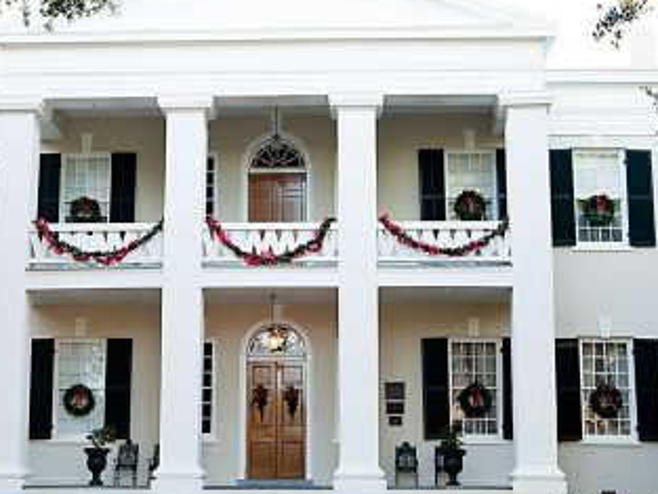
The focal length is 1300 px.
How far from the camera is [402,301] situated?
20.1m

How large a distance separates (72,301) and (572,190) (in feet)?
26.2

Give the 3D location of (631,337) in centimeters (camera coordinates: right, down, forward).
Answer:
(462, 138, 2029)

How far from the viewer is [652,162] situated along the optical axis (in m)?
20.7

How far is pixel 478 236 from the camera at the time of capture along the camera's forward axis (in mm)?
19331

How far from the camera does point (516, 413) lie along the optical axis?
18.3 m

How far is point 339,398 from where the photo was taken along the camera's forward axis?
18.5m

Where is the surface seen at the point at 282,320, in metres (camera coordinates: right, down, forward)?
(-0.73, 1.15, 20.28)

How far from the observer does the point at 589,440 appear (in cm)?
1999

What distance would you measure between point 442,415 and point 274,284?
3347 millimetres

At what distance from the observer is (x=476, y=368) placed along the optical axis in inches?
798

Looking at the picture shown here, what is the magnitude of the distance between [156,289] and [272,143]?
11.3 feet

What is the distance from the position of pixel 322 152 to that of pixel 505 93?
3.28m

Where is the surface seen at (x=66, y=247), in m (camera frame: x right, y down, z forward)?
(-3.82, 0.00, 18.68)

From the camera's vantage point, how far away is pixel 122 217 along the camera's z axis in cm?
2034

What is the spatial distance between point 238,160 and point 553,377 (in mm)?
6077

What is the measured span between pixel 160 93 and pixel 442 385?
610 cm

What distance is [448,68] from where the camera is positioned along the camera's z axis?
1912cm
